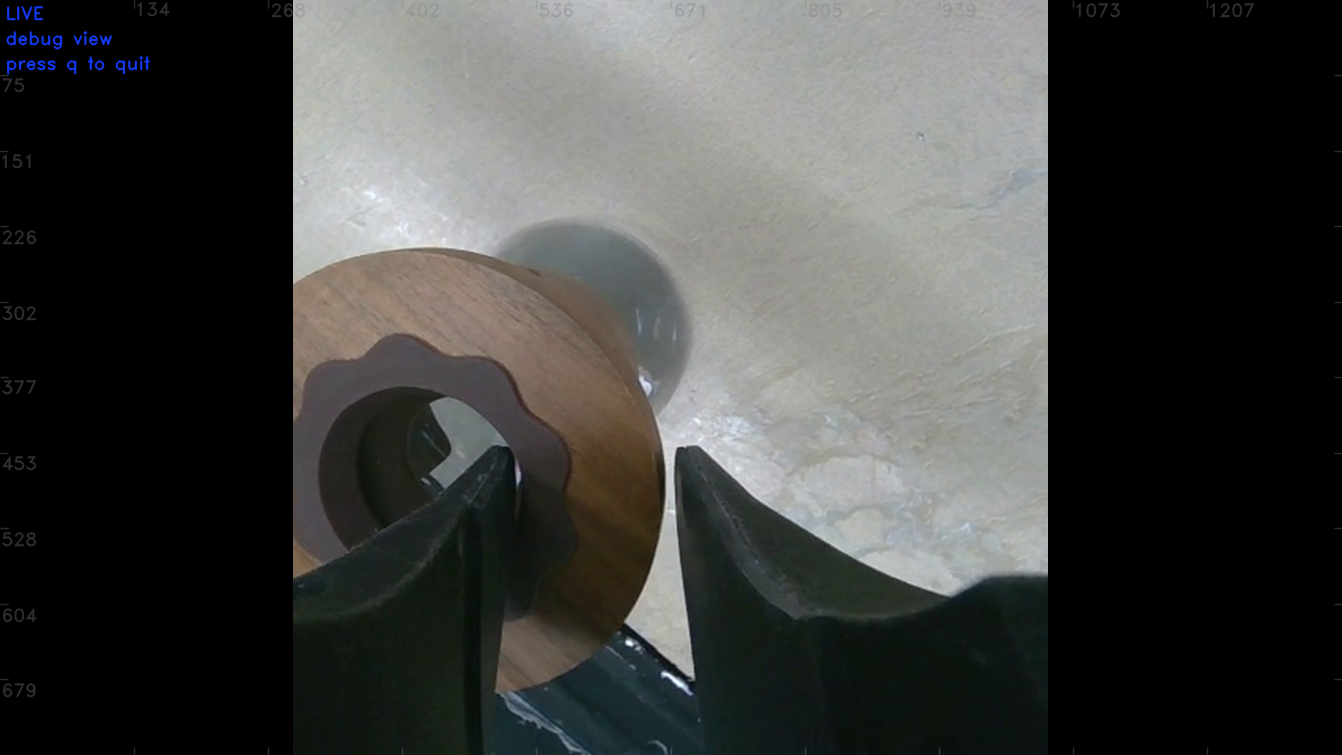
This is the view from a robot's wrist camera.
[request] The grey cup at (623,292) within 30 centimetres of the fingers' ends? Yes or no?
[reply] yes
